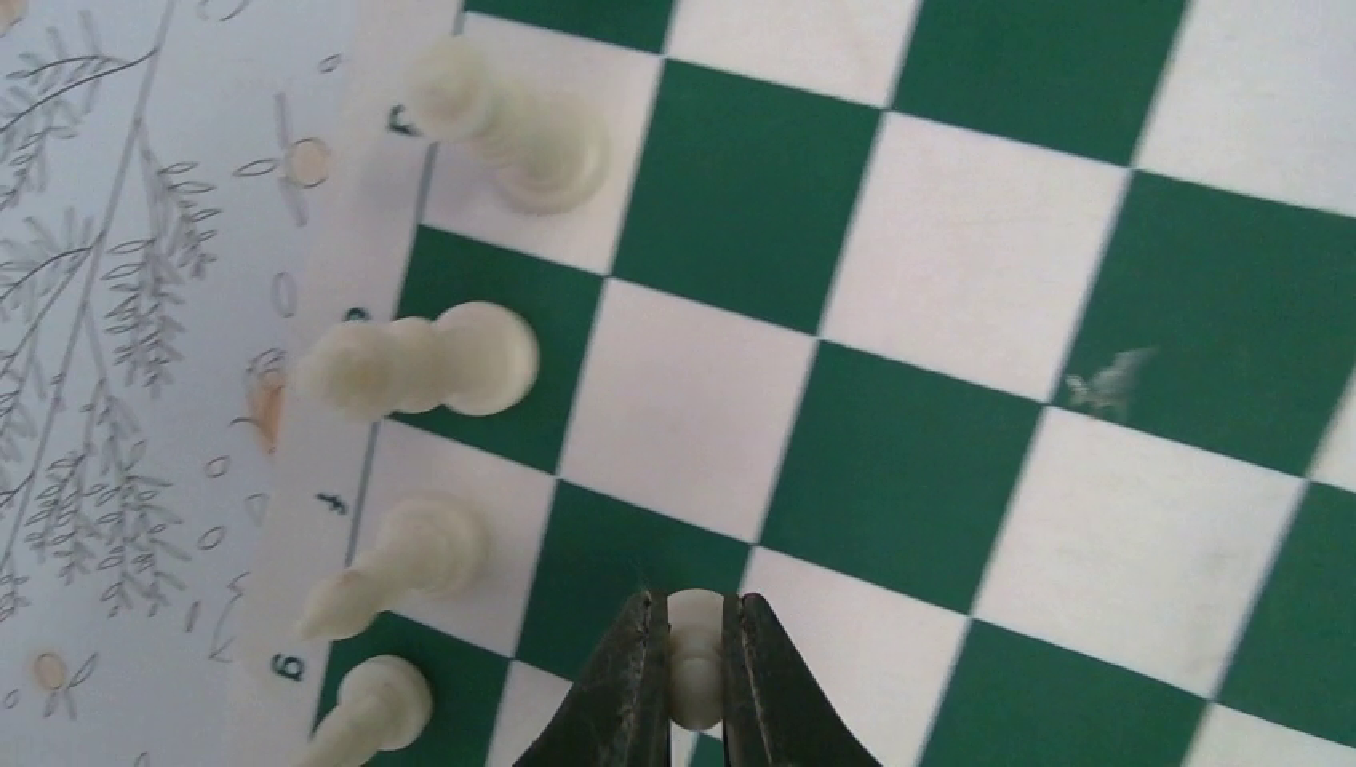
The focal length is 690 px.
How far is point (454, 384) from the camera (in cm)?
10.6
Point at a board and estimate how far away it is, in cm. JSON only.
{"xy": [934, 302], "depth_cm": 10.9}
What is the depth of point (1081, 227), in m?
0.104
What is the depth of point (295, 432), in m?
0.135
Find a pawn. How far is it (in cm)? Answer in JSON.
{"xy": [426, 558], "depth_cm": 11.9}
